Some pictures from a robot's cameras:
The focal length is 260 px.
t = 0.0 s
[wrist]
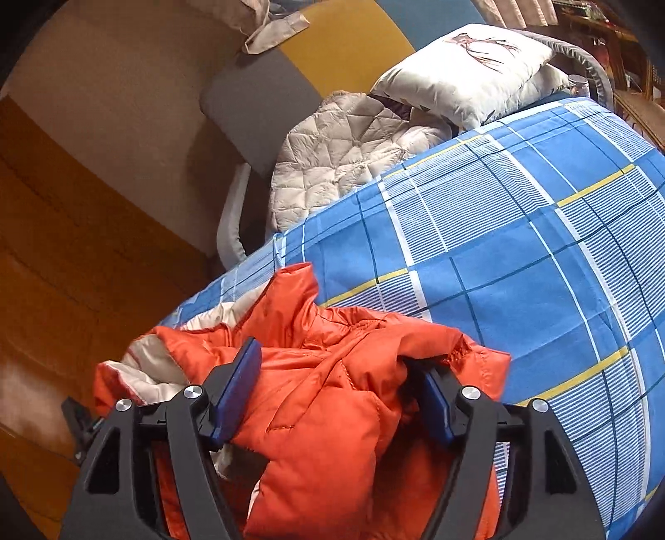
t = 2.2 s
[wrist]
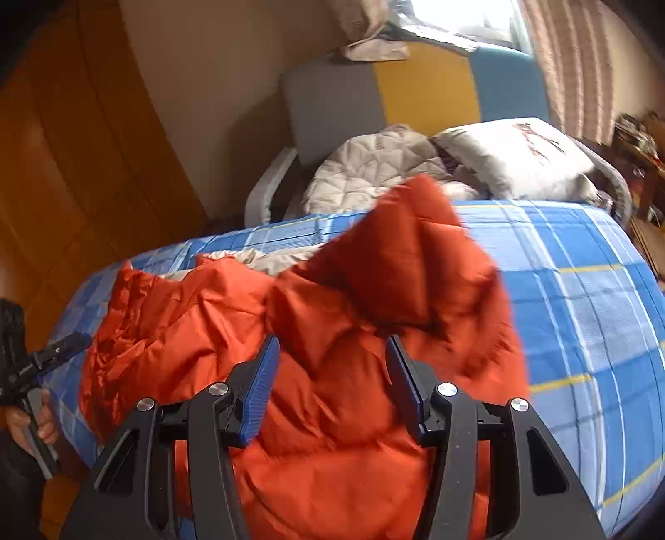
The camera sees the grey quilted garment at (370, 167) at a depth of 29.7in.
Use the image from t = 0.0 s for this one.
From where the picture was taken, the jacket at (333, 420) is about 3.0in away.
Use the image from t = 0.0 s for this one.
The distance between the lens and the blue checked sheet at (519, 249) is 7.6in.
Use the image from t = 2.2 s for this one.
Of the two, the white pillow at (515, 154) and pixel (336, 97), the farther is pixel (336, 97).
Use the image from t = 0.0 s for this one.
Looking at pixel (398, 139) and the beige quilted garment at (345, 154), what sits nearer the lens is pixel (398, 139).
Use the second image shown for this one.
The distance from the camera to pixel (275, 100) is 42.0in.
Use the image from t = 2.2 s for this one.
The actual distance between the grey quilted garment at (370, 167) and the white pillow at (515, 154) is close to 17.7in.
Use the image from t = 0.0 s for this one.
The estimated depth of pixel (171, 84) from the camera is 31.2in.
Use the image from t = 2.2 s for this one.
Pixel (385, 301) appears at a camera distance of 6.4in.
